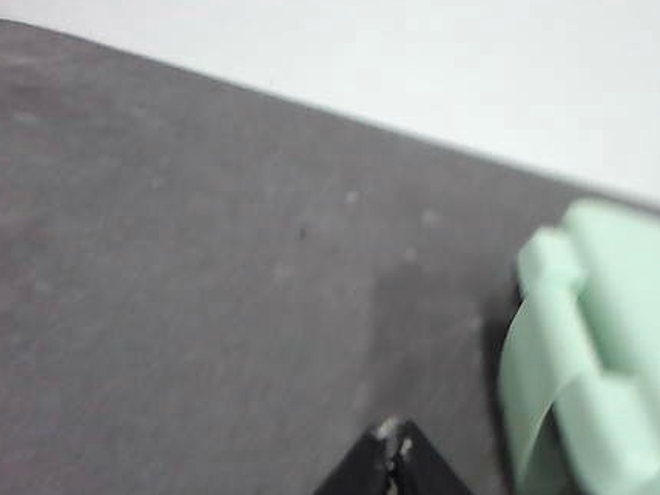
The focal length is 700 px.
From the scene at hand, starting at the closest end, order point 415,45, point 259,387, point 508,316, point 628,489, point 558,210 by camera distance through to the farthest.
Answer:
point 628,489
point 259,387
point 508,316
point 558,210
point 415,45

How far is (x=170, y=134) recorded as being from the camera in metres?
0.556

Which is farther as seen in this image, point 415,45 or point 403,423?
point 415,45

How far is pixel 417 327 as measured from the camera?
1.320ft

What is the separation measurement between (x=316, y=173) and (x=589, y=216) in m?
0.243

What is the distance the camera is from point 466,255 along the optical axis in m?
0.501

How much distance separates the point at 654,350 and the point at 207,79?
21.00 inches

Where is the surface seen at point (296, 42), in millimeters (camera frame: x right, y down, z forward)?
(-31, -196, 686)

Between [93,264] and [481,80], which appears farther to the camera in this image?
[481,80]

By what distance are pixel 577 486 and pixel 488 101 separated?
519mm

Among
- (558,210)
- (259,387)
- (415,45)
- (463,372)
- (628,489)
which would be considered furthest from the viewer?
(415,45)

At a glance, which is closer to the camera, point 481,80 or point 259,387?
point 259,387

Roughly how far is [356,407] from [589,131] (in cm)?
49.1

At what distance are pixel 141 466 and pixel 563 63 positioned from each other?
0.567 m

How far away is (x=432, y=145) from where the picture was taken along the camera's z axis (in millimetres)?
702

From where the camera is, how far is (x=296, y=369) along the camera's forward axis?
1.132ft

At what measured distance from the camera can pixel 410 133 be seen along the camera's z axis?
714mm

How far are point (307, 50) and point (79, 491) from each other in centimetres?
51.6

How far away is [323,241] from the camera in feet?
1.532

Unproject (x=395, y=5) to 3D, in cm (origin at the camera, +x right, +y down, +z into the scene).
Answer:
(6.2, -22.7, 66.5)

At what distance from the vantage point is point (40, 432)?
277 mm

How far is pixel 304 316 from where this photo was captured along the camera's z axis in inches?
15.16

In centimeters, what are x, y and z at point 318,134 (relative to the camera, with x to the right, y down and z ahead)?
(-1.0, -10.2, 64.4)
